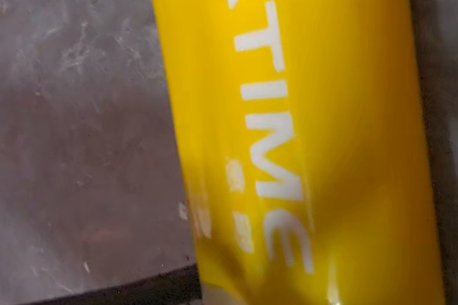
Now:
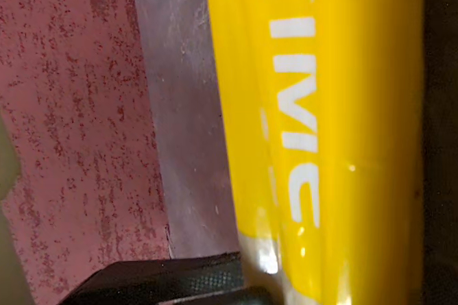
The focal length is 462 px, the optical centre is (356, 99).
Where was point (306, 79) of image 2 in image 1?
[279, 135]
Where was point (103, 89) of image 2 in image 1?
out of view
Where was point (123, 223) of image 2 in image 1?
out of view
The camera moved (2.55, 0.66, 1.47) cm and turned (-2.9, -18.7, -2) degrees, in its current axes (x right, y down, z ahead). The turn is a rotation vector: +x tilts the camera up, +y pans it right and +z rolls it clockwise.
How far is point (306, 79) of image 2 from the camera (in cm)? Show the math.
Same point in image 1: (279, 135)
Lens distortion: small
Corrected for the turn = (279, 135) rotated by (2.9, 18.7, 2) degrees = (430, 111)
Shift in x = 430 - 306 = 124 px
Pixels from centre = 430 - 356 = 74 px
Depth = (focal length * move right - pixels from centre * move ahead) / shift = (462 * 2.55 - 74 * 1.47) / 124 = (1178.1 - 108.78) / 124 = 1069.32 / 124 = 8.6 cm
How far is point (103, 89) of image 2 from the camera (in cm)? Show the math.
Same point in image 1: out of view, so can't triangulate
Estimated depth ≈ 62.0 cm
